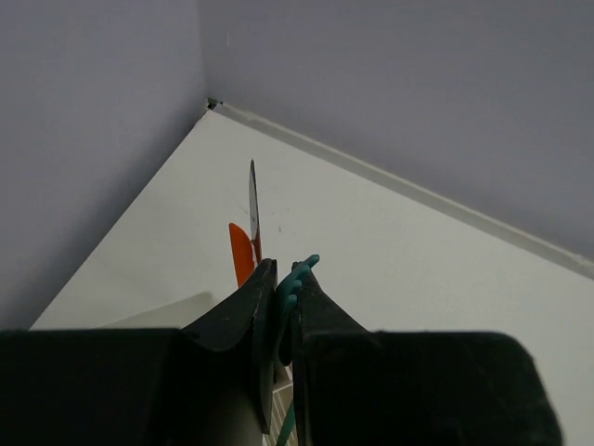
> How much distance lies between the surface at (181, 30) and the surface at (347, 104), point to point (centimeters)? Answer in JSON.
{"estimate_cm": 23.2}
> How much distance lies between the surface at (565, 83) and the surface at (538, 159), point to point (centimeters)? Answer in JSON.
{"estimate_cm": 10.5}
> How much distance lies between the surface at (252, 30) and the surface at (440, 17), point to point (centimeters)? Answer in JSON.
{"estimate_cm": 22.8}
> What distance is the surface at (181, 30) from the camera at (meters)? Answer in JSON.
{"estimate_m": 0.450}
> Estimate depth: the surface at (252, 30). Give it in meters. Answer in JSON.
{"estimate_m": 0.461}
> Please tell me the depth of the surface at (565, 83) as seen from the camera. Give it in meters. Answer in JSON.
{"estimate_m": 0.364}
